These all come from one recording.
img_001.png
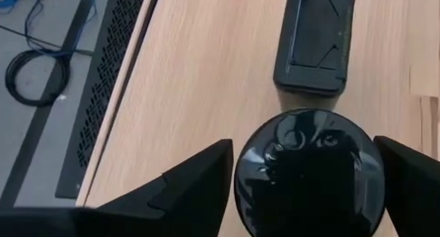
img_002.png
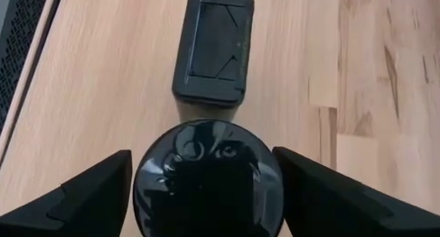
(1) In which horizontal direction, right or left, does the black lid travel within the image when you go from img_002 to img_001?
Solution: right
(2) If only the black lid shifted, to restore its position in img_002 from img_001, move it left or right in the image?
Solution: left
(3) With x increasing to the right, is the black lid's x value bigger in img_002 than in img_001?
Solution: no
